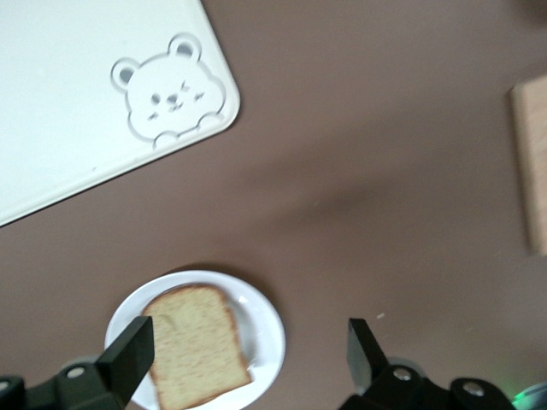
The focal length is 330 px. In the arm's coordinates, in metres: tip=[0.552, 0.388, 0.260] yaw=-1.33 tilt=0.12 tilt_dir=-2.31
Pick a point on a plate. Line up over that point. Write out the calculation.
Plate: pixel (257, 318)
Spot straight below the gripper: (250, 209)
Offset right in the image: about 0.006 m
Offset up in the image: about -0.140 m
Image right, in the arm's axes = (cos(yaw), sin(yaw)) = (cos(-1.33), sin(-1.33)) = (0.238, -0.971)
Image up, in the arm's axes = (-sin(yaw), cos(yaw)) = (0.971, 0.238)
Move = offset right * image right + offset up * image up = 0.006 * (0.238, -0.971) + (-0.140) * (0.971, 0.238) = (-0.135, -0.039) m
Goal = tip + move = (0.552, 0.388) + (-0.135, -0.039) = (0.417, 0.349) m
Distance to move = sqrt((-0.135)^2 + (-0.039)^2) = 0.141 m
Lined up to begin with (within 0.02 m)? 0.141 >= 0.02, so no
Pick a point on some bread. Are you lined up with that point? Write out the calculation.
Bread: pixel (200, 363)
Spot straight below the gripper: (250, 209)
Offset right in the image: about -0.065 m
Offset up in the image: about -0.179 m
Image right, in the arm's axes = (cos(yaw), sin(yaw)) = (cos(-1.33), sin(-1.33)) = (0.238, -0.971)
Image up, in the arm's axes = (-sin(yaw), cos(yaw)) = (0.971, 0.238)
Move = offset right * image right + offset up * image up = -0.065 * (0.238, -0.971) + (-0.179) * (0.971, 0.238) = (-0.189, 0.021) m
Goal = tip + move = (0.552, 0.388) + (-0.189, 0.021) = (0.363, 0.409) m
Distance to move = sqrt((-0.189)^2 + 0.021^2) = 0.190 m
Lined up (within 0.02 m)? 0.190 >= 0.02, so no
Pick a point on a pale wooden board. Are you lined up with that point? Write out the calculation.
Pale wooden board: pixel (528, 94)
Spot straight below the gripper: (250, 209)
Offset right in the image: about 0.342 m
Offset up in the image: about 0.138 m
Image right, in the arm's axes = (cos(yaw), sin(yaw)) = (cos(-1.33), sin(-1.33)) = (0.238, -0.971)
Image up, in the arm's axes = (-sin(yaw), cos(yaw)) = (0.971, 0.238)
Move = offset right * image right + offset up * image up = 0.342 * (0.238, -0.971) + 0.138 * (0.971, 0.238) = (0.215, -0.299) m
Goal = tip + move = (0.552, 0.388) + (0.215, -0.299) = (0.767, 0.089) m
Distance to move = sqrt(0.215^2 + (-0.299)^2) = 0.368 m
Lined up (within 0.02 m)? 0.368 >= 0.02, so no
